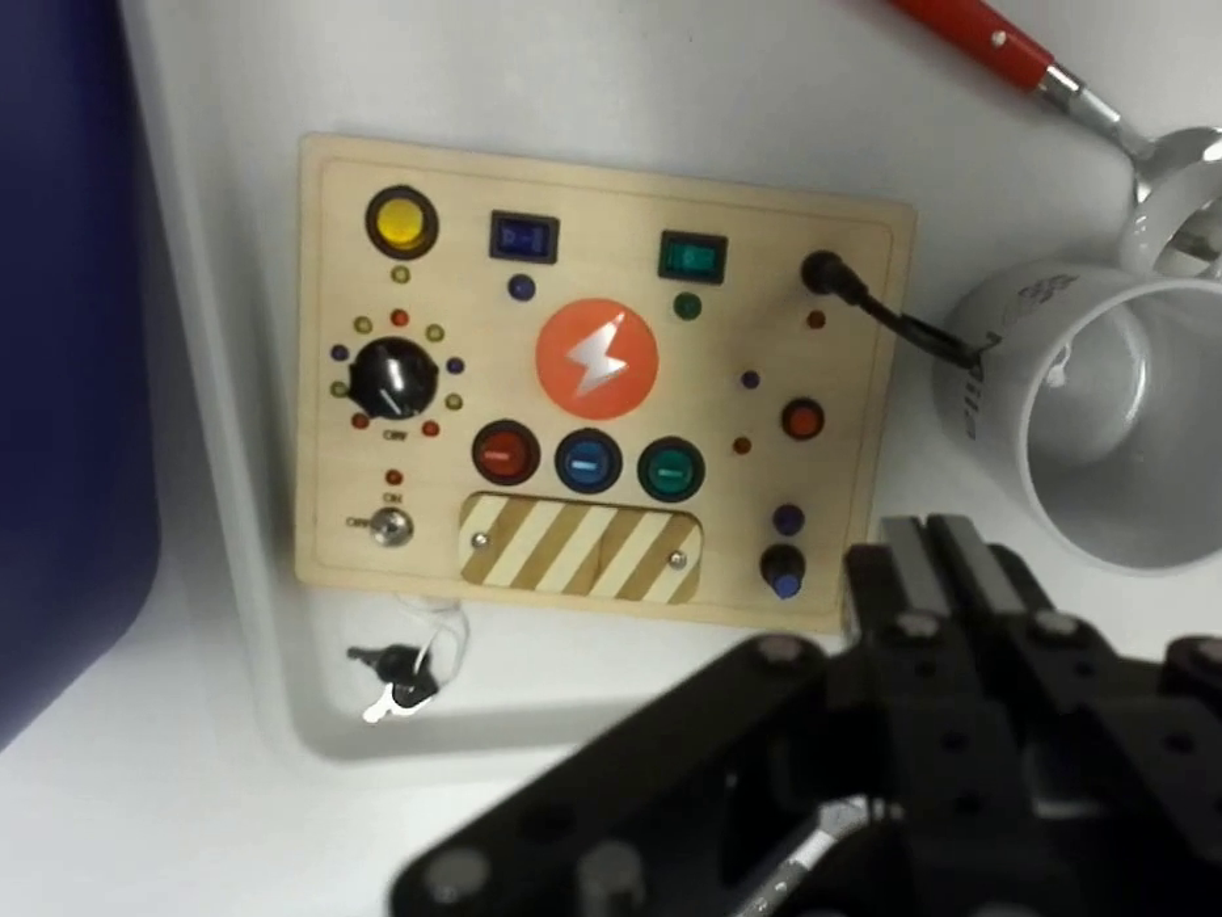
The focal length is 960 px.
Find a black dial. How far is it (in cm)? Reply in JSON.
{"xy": [394, 377], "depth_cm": 30.8}
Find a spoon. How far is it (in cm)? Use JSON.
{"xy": [1091, 110], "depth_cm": 31.8}
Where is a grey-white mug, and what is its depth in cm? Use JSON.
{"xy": [1164, 434], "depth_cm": 32.2}
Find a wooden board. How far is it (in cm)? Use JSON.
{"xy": [615, 269], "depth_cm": 30.8}
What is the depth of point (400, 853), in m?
0.39
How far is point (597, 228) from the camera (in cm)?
30.4
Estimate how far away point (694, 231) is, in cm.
30.5
